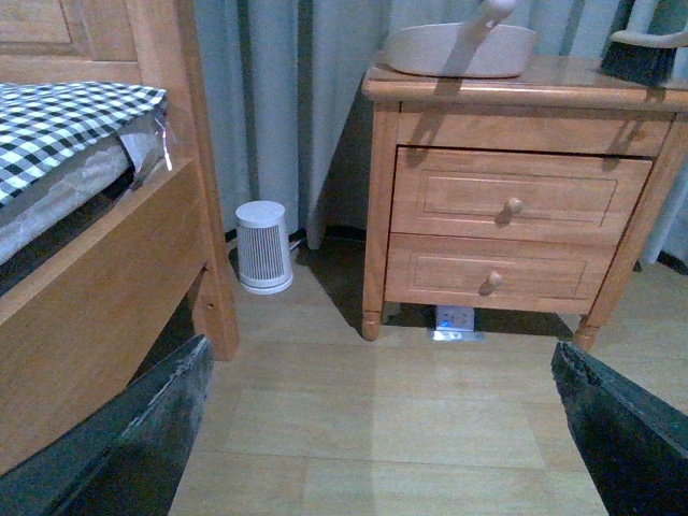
The depth at the bare floor at (355,473) is 65.4 cm.
Between the small white ribbed appliance at (262,246) and the nightstand at (489,258), the distance is 47.6 cm.
Point (57,183) is at a depth of 38.4 cm.
Given the nightstand at (489,258) and the bed at (97,258), the farther one from the lens is the nightstand.
The distance from the camera to the small white ribbed appliance at (262,246) is 94.7 cm.
Looking at point (391,81) and point (315,205), the camera sits closer to point (391,81).
The distance from the bed at (97,258) to the bare floor at (355,473) is 48.6 cm.
The 3D distance between point (315,205) and point (414,210) comes to 41.0 cm.
